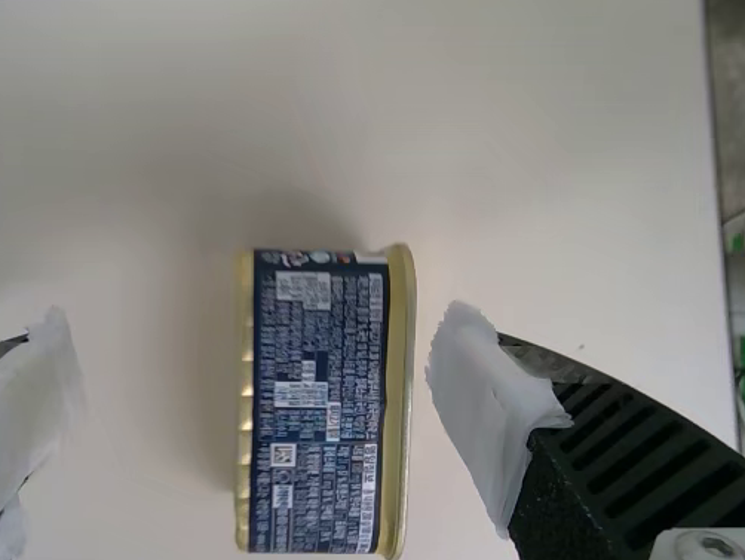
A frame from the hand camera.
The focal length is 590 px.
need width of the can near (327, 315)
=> I'd put it at 0.048 m.
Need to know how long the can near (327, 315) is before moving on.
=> 0.085 m.
